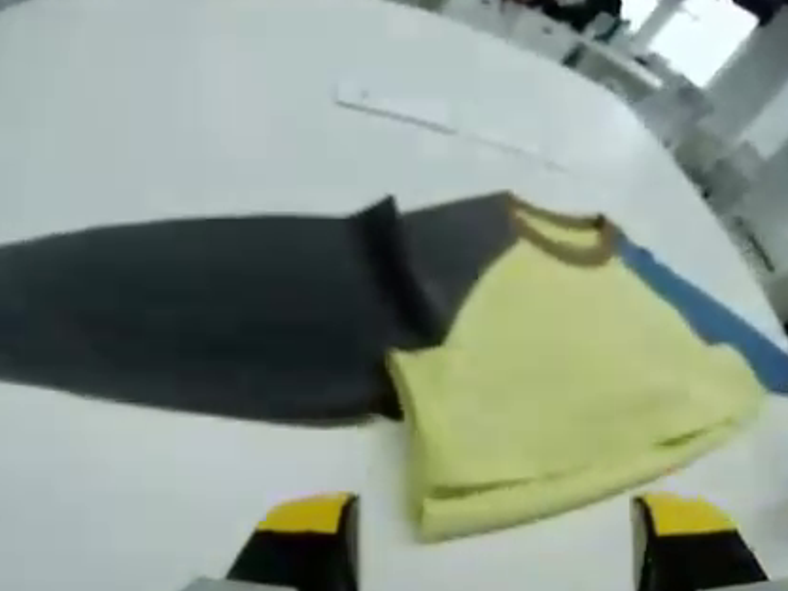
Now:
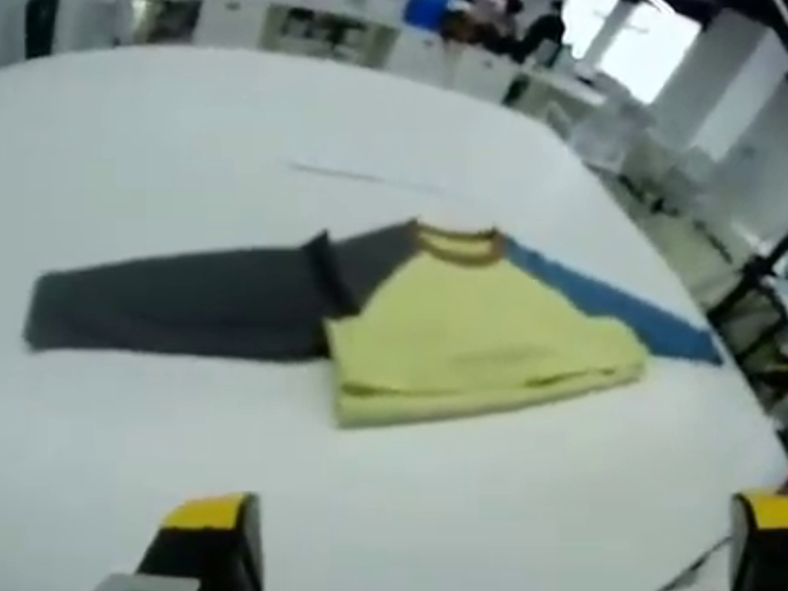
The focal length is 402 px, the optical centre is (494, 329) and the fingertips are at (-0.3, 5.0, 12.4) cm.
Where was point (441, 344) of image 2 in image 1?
[559, 392]
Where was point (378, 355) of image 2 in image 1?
[478, 418]
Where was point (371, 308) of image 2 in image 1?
[459, 332]
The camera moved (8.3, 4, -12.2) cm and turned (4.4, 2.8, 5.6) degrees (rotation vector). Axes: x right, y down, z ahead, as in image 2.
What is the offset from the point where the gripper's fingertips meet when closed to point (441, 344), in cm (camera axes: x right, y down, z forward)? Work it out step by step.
Match in image 1: (559, 392)
Lens distortion: small
Corrected for the turn = (559, 392) rotated by (-4.4, -2.8, -5.6) degrees = (547, 418)
Shift in x = 547 - 441 = 106 px
Pixels from centre = 547 - 494 = 53 px
Depth = (focal length * move right - pixels from centre * move ahead) / shift = (402 * 8.3 - 53 * (-12.2)) / 106 = (3336.6 - (-646.6)) / 106 = 3983.2 / 106 = 37.6 cm
Right of the camera = (x - centre x) * depth / focal length = (441 - 494) * 37.6 / 402 = -5.0 cm
Down from the camera = (y - centre y) * depth / focal length = (344 - 329) * 37.6 / 402 = 1.4 cm
From the fingertips = (right, down, depth) - fingertips = (-5.0, 1.4, 37.6) - (-0.3, 5.0, 12.4) = (-4.7, -3.6, 25.2) cm
If I closed now, would that point be between the fingertips? no
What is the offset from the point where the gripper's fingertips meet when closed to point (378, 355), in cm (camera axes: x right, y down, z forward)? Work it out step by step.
Match in image 1: (478, 418)
Lens distortion: small
Corrected for the turn = (478, 418) rotated by (-4.4, -2.8, -5.6) degrees = (468, 453)
Shift in y = 453 - 355 = 98 px
Pixels from centre = 453 - 329 = 124 px
Depth = (focal length * move down - pixels from centre * move ahead) / shift = (402 * 4 - 124 * (-12.2)) / 98 = (1608 - (-1512.8)) / 98 = 3120.8 / 98 = 31.8 cm
Right of the camera ~ -9.4 cm
Down from the camera ~ 2.1 cm
From the fingertips = (right, down, depth) - fingertips = (-9.4, 2.1, 31.8) - (-0.3, 5.0, 12.4) = (-9.1, -2.9, 19.4) cm
If I closed now, would that point be between the fingertips? no
